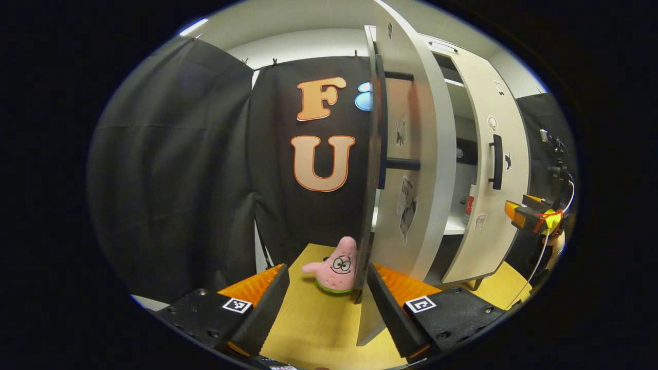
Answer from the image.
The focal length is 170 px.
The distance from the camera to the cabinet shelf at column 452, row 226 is 0.323 meters.
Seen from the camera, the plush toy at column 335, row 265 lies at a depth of 0.491 meters.
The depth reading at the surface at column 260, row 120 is 0.815 meters.
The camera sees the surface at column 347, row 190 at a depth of 0.821 meters.
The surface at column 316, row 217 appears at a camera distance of 0.873 meters.
